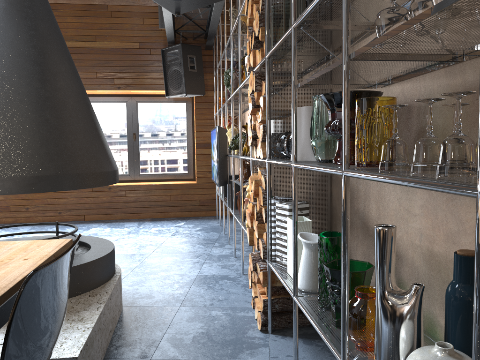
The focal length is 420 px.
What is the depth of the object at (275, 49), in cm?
245.0
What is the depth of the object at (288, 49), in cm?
236.2
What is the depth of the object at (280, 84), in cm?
249.3
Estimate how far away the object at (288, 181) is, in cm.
242.4
